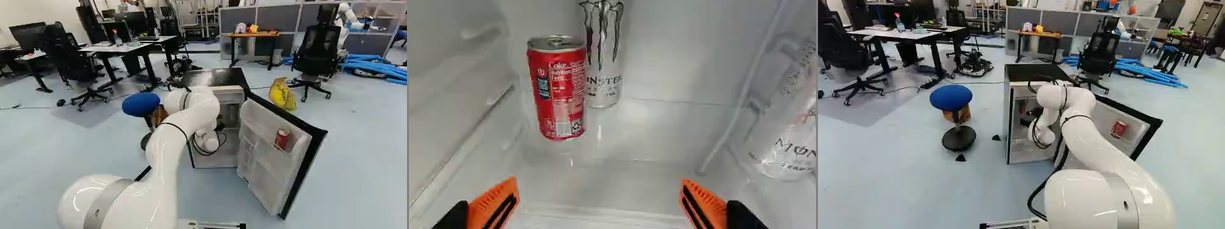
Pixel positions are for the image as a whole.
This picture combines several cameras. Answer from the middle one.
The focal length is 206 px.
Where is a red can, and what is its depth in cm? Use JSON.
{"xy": [558, 87], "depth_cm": 19.4}
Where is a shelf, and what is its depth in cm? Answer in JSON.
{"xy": [614, 182], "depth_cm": 39.9}
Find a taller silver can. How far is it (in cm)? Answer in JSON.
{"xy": [603, 39], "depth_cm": 23.1}
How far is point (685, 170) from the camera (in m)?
0.427
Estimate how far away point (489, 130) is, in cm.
28.3
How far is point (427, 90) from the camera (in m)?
0.186
